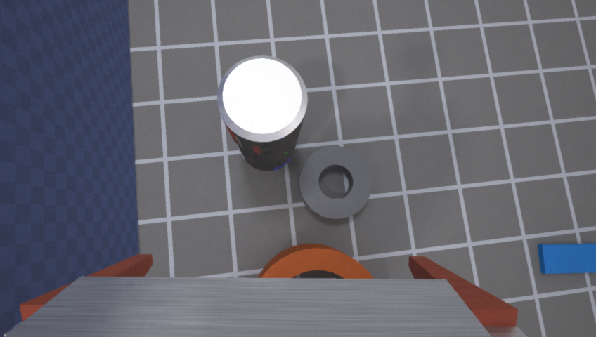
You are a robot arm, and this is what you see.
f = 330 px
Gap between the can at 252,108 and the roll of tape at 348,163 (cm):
1.3
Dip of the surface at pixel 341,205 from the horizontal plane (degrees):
0
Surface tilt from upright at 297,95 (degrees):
88
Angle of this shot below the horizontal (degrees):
81
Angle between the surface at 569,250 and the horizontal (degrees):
0
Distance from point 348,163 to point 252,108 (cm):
14.1
